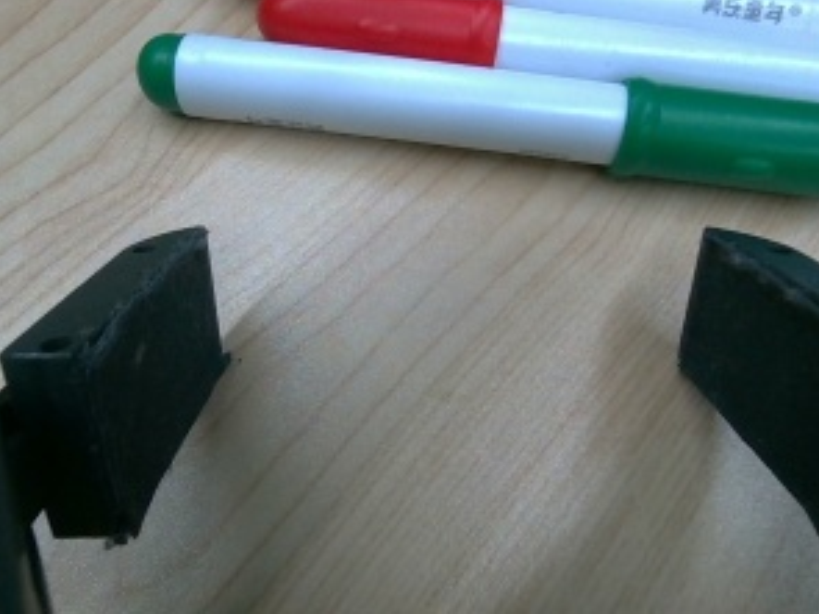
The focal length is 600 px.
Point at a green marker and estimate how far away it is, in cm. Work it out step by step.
Position in the image: (676, 134)
Edges: (511, 150), (520, 73)
Size in the image = √((520 − 511)² + (150 − 73)²) = 78 px
Physical size ≈ 1.3 cm
Depth = focal length × physical size ÷ size in the image = 600 × 1.3 ÷ 78 = 10.0 cm
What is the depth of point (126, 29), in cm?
13.1
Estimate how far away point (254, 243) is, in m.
0.109
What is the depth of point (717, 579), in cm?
8.7
